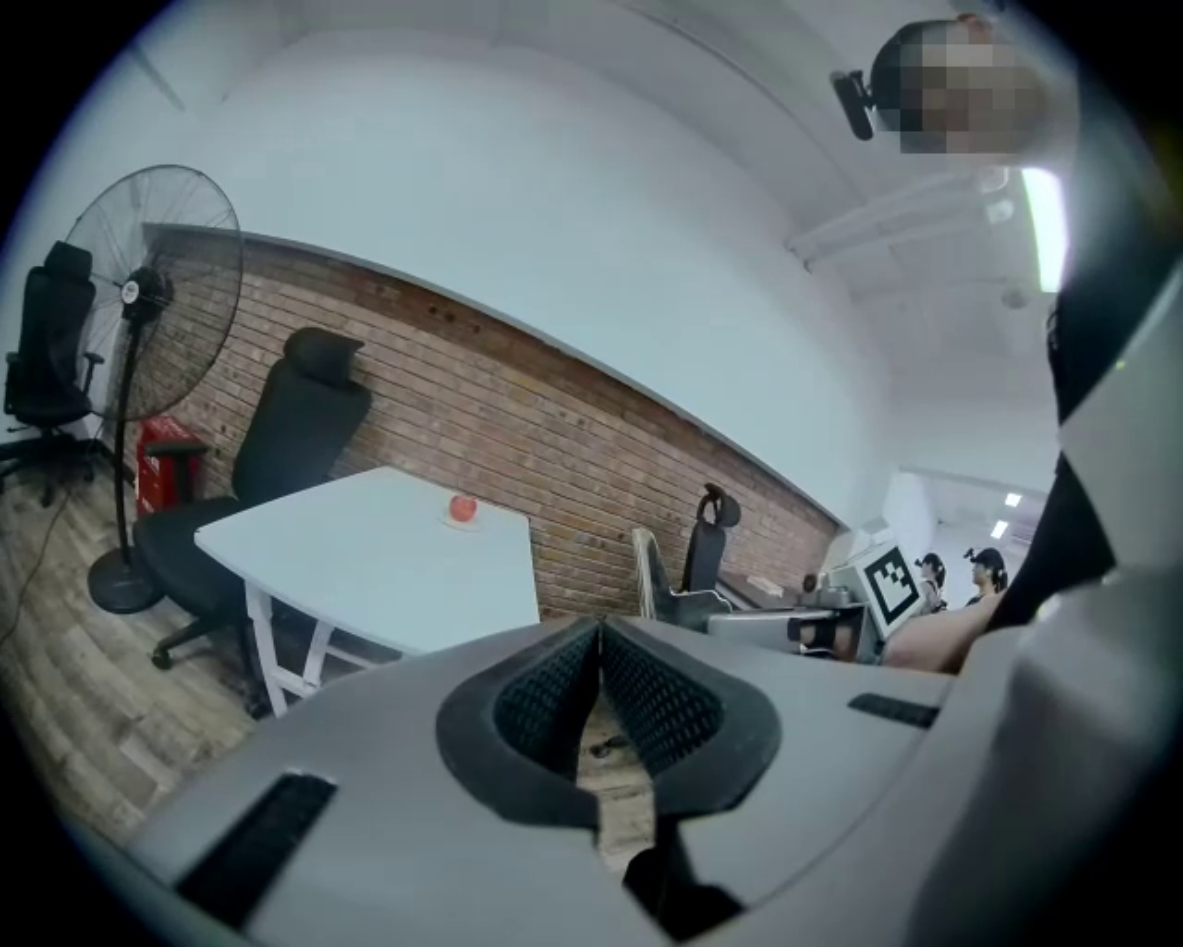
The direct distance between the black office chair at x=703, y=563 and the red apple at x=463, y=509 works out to 88.2 cm.
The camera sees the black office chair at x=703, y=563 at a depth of 102.5 cm.
